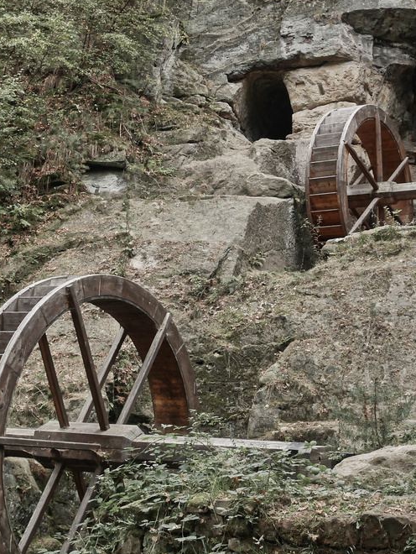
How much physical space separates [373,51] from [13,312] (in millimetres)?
12954

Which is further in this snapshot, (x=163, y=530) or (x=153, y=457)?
(x=153, y=457)

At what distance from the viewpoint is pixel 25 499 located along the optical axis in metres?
7.75

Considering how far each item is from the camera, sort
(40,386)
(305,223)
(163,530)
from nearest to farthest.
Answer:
1. (163,530)
2. (40,386)
3. (305,223)

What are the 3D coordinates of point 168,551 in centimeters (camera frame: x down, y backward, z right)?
(210, -548, -30)

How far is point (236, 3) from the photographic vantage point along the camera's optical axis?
17535mm

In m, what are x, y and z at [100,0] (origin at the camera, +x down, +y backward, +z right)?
(-5.69, -14.45, -2.22)

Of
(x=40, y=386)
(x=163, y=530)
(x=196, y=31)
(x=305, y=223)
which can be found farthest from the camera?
(x=196, y=31)

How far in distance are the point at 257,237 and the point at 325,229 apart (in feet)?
4.51

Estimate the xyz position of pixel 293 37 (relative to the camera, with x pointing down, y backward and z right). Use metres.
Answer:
(-5.69, -16.63, 2.04)

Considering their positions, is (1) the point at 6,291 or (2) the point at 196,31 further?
(2) the point at 196,31

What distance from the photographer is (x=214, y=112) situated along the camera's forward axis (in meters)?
15.8

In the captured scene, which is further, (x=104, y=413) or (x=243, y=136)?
(x=243, y=136)

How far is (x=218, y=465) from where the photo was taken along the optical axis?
602 cm

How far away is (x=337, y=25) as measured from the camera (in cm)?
1651

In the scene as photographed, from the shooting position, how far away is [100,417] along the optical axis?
739 cm

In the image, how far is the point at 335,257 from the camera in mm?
10727

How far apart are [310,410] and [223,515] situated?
9.61 feet

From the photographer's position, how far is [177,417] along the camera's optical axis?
9074 mm

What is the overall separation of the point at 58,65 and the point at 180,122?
2.73 meters

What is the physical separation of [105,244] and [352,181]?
565 cm

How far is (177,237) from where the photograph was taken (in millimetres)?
12092

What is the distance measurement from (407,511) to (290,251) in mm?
8343
